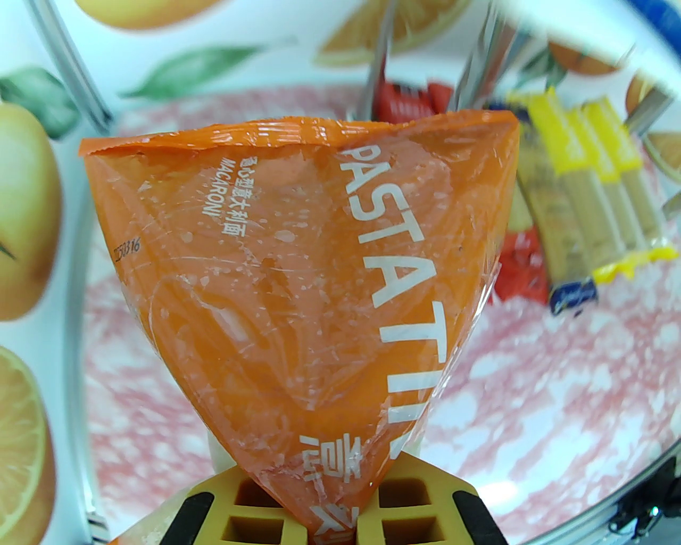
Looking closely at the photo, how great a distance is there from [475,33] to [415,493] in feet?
1.967

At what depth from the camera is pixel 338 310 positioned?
0.239 feet

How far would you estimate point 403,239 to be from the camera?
80 mm

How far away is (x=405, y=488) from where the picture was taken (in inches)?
2.68

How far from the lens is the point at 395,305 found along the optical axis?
7.2 centimetres

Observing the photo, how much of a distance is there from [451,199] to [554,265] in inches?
12.49

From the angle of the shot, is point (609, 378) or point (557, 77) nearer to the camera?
point (609, 378)

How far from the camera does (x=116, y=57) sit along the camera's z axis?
0.398 metres

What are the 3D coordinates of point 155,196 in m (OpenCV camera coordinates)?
(-0.048, -0.022, 0.088)

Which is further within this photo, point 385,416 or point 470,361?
point 470,361

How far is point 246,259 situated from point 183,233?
0.018 meters

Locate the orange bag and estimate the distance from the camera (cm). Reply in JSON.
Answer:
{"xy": [298, 266], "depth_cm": 8.0}

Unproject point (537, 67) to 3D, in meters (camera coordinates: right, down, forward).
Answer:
(0.377, -0.375, 0.479)

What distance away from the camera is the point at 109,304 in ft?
1.249

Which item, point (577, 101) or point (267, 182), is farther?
point (577, 101)

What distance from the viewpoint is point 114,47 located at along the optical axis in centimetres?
37.8

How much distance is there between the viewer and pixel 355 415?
6.1cm

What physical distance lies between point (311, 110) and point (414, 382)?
0.492 meters
